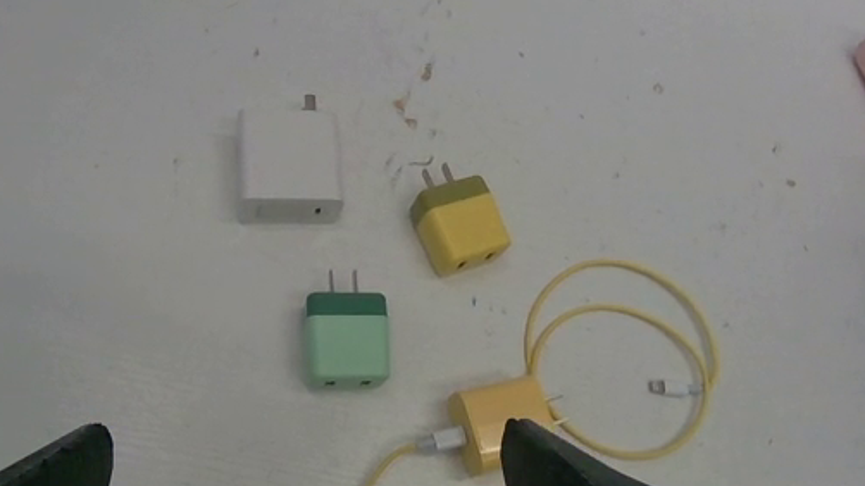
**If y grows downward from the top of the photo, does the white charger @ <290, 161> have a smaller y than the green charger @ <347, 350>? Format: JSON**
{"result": "yes"}

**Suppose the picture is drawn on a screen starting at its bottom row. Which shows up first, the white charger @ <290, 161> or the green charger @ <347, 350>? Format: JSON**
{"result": "the green charger"}

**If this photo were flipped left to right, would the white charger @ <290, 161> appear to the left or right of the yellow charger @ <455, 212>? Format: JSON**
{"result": "right"}

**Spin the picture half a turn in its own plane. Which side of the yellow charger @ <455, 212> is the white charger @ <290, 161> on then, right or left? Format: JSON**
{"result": "right"}

